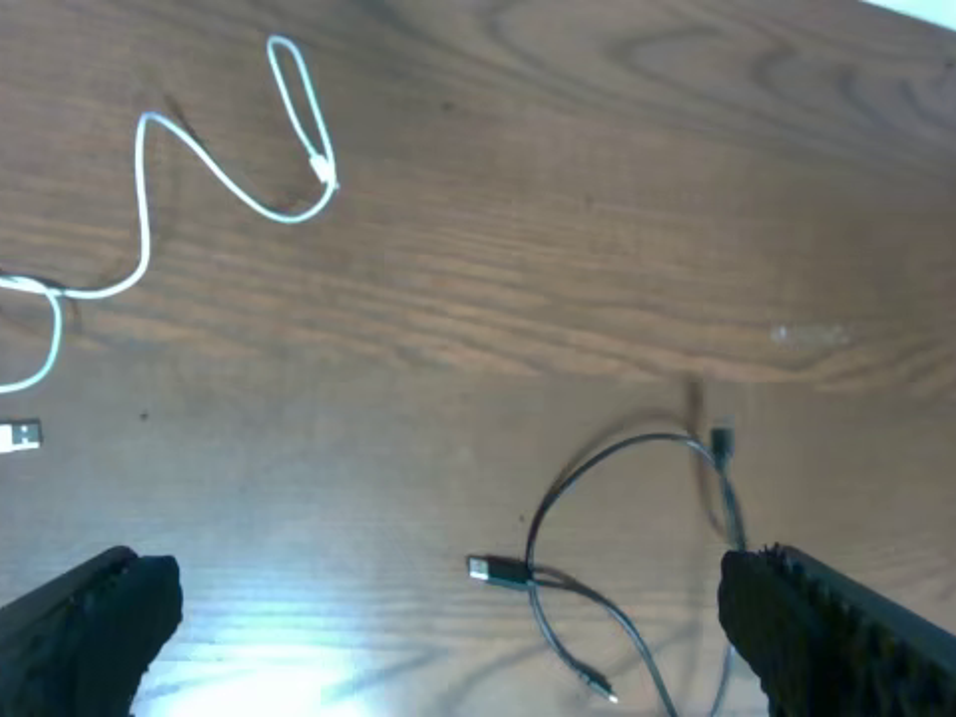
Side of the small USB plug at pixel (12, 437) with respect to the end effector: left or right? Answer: left
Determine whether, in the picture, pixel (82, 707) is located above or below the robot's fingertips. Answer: below
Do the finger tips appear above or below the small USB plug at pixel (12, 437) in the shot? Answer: below
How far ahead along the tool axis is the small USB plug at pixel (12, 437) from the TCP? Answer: ~21.7 centimetres
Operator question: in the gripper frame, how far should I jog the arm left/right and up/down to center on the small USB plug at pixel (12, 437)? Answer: left: 23.5 centimetres; down: 11.6 centimetres
